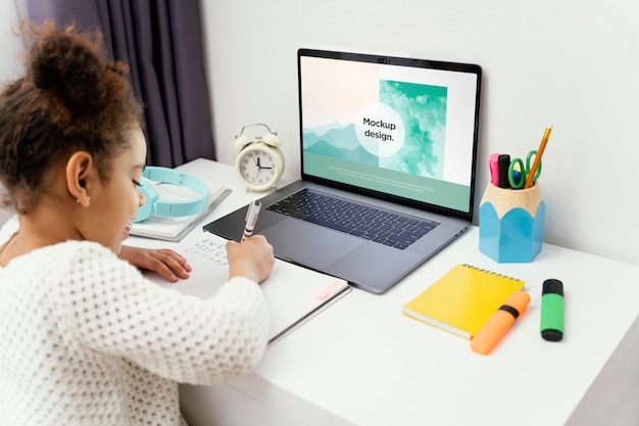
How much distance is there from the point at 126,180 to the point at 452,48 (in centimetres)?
60

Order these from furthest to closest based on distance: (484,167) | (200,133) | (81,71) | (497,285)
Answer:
(200,133) > (484,167) > (497,285) > (81,71)

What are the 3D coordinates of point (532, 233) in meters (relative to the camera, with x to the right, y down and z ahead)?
(0.32, 0.03, 1.01)

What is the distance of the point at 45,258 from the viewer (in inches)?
28.8

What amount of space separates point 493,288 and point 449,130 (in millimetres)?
309

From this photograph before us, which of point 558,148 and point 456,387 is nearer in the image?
point 456,387

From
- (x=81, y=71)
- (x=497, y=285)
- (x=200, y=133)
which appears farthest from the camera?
(x=200, y=133)

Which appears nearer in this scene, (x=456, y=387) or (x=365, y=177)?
(x=456, y=387)

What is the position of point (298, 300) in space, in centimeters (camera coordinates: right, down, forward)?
(-3, 12, 93)

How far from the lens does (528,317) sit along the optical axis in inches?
34.8

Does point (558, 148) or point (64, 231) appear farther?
point (558, 148)

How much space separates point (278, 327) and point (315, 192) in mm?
492

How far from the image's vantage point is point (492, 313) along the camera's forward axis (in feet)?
2.89

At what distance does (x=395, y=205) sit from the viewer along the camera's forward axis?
1.23 metres

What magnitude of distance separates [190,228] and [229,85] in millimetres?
463

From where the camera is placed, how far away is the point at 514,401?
0.73 metres

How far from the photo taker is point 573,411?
2.34ft

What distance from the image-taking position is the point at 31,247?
0.80m

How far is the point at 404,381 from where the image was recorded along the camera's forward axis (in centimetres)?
76

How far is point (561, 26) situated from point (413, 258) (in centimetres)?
41

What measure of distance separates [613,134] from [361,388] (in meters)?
0.56

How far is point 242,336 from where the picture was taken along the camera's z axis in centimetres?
76

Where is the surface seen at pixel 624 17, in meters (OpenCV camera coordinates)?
(0.43, -0.27, 0.93)
